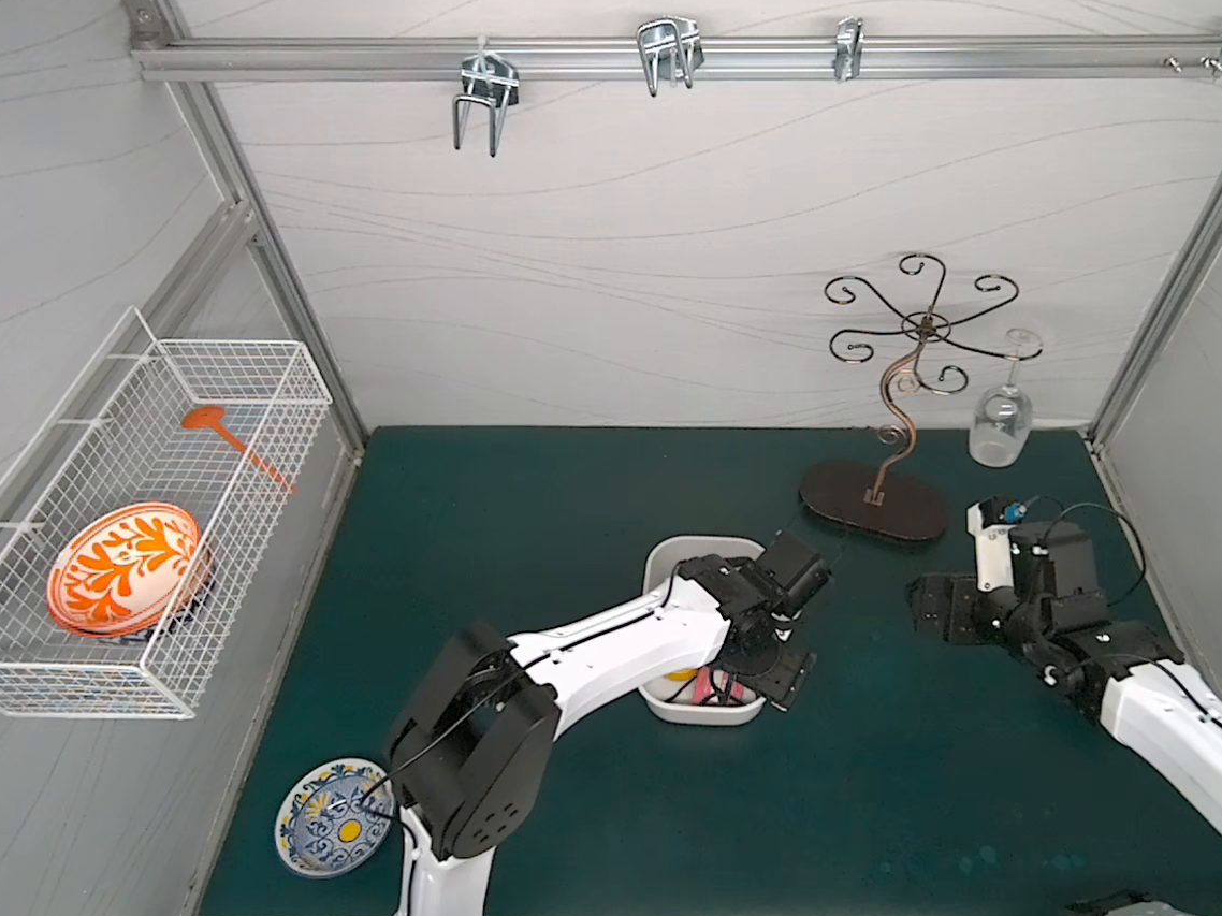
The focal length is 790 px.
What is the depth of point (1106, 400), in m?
1.222
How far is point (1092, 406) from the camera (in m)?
1.241
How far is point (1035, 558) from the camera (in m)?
0.659
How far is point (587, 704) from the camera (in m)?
0.542
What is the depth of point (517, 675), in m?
0.505
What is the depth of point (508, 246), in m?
1.021
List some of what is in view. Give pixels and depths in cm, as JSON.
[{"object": "copper scroll glass stand", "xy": [846, 495], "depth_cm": 113.6}]
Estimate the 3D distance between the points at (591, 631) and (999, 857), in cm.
56.3
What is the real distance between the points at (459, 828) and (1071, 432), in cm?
112.4
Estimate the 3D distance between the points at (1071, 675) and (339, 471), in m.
1.068
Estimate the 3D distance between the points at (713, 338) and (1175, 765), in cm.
79.1
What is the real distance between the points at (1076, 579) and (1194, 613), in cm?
56.4
